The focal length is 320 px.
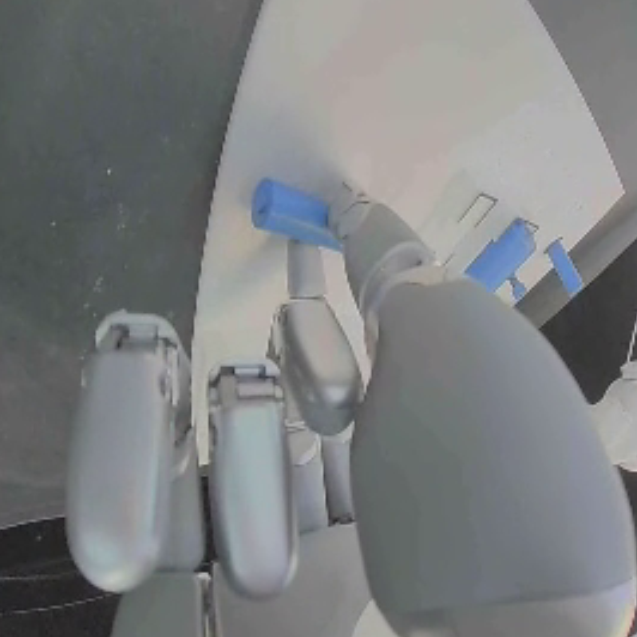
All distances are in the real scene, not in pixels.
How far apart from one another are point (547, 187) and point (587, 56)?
0.286 feet

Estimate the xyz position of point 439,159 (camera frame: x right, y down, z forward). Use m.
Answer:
(0.053, -0.059, 0.134)

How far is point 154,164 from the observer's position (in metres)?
0.098

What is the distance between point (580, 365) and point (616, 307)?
0.156 meters

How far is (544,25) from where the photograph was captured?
3.63 inches

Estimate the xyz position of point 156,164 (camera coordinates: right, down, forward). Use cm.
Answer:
(-5.5, -4.0, 9.8)

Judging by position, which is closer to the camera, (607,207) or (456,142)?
(456,142)

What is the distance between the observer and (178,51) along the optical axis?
7.6 centimetres

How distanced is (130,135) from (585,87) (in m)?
0.214

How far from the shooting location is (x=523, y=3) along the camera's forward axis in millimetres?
84

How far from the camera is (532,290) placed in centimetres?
37.4

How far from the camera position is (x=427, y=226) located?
0.547ft

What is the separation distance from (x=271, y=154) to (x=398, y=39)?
0.053 meters

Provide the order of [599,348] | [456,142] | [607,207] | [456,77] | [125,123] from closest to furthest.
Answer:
[125,123], [456,77], [456,142], [607,207], [599,348]

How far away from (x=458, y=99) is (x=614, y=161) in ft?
0.693

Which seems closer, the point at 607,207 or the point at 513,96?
the point at 513,96

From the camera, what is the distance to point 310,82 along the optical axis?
0.305ft

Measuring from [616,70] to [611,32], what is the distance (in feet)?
0.106

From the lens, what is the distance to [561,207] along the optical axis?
0.210 meters

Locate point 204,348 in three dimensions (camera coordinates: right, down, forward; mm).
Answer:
(-64, 13, 179)

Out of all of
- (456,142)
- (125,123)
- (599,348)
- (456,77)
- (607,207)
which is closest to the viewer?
(125,123)

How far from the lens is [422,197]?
15.0cm

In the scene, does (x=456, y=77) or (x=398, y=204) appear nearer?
(x=456, y=77)
